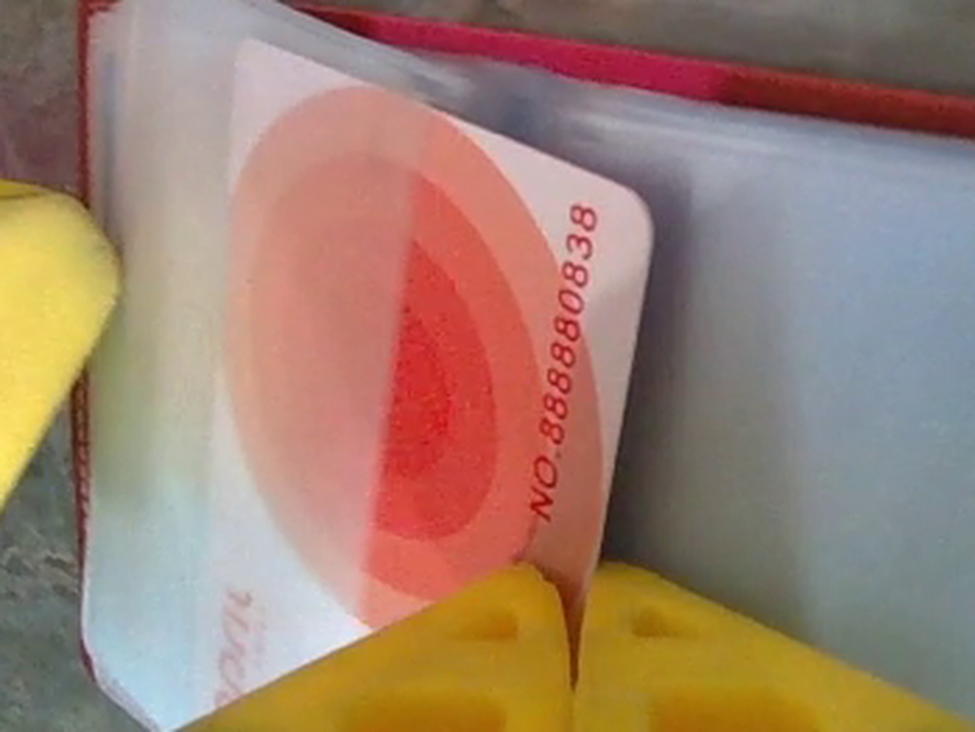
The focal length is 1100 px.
How much should the hand move in the plane at right angles to the fingers to point right at the pale card seen at (392, 361) (cm)? A rough figure will do. Format: JSON Use signs: + is right and down.
=> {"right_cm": -2, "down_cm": -2}
